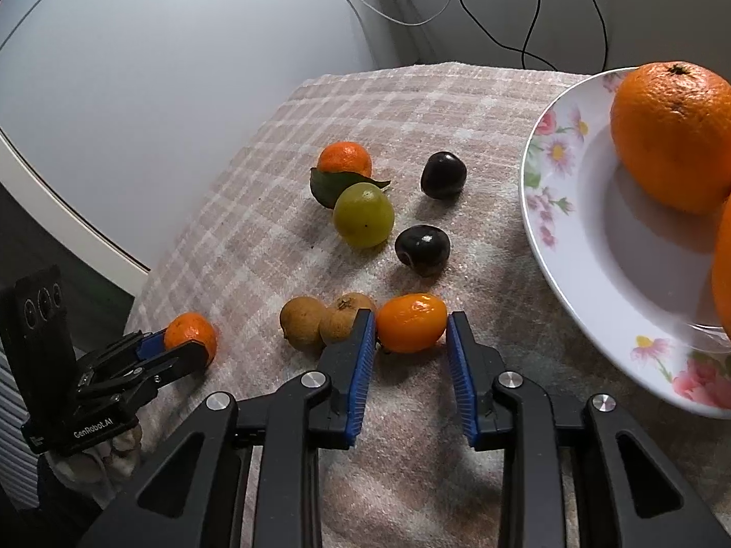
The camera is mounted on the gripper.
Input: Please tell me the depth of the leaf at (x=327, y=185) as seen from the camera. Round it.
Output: 0.19m.
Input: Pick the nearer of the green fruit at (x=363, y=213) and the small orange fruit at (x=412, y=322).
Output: The small orange fruit.
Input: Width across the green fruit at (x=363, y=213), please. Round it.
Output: 0.03m.
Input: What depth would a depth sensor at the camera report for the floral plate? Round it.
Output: 0.11m.
